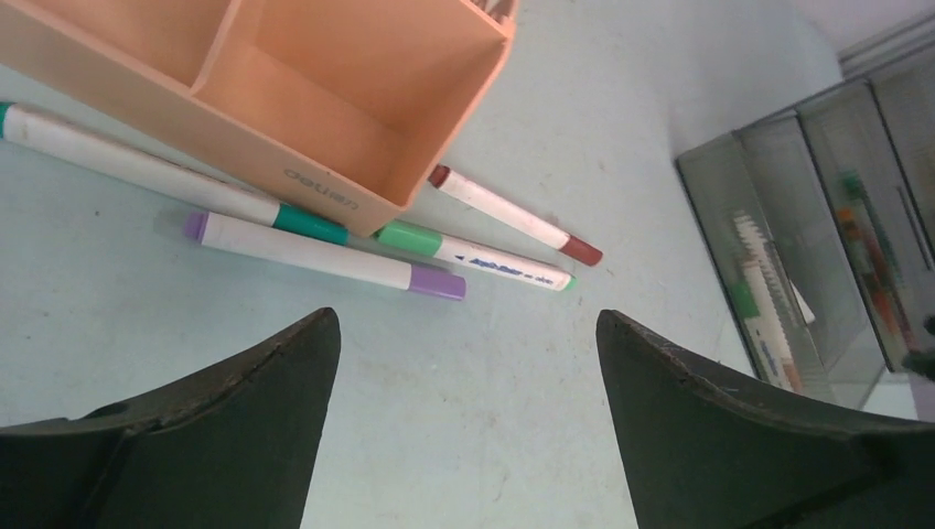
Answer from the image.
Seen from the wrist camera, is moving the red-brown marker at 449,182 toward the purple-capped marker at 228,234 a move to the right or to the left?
left
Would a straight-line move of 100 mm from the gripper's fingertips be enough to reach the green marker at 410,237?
yep
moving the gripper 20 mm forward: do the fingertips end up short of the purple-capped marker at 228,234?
yep
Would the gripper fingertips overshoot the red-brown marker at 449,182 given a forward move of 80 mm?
nope
